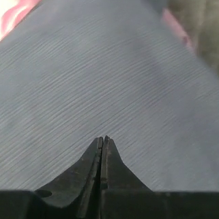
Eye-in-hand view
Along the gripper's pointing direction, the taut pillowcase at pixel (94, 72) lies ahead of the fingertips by 4.0 in.
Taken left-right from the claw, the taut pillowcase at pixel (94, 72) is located 0.5 in to the left.
